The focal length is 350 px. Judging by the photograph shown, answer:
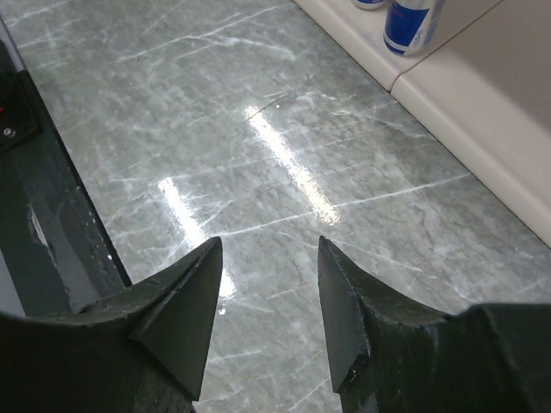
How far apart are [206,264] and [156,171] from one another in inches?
13.04

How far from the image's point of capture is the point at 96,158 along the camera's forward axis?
442mm

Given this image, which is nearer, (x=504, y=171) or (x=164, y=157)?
(x=504, y=171)

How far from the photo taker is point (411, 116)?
387mm

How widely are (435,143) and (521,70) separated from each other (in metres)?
0.114

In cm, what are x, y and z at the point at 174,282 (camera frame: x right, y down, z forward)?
(-2.8, 2.1, 9.5)

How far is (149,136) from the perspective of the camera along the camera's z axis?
0.437 meters

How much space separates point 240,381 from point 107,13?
53.5cm

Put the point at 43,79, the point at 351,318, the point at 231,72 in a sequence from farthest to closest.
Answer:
the point at 43,79
the point at 231,72
the point at 351,318

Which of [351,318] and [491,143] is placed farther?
[491,143]

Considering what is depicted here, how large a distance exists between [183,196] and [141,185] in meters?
0.058

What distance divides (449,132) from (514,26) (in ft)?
0.477

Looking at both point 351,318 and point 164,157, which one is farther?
point 164,157

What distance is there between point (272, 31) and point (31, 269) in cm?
42.1

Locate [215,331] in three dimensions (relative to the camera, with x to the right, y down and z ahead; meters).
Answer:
(-0.062, 0.130, 0.360)

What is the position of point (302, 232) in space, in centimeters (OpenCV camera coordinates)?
(2.9, 2.8, 37.2)

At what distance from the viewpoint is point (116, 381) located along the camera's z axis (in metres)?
0.061

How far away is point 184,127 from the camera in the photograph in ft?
1.417

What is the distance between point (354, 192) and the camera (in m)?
0.374

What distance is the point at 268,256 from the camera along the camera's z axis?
1.217 ft

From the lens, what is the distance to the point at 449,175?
1.189 ft

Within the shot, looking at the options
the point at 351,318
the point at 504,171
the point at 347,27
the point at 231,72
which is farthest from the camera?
the point at 231,72

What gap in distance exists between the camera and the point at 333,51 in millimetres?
426
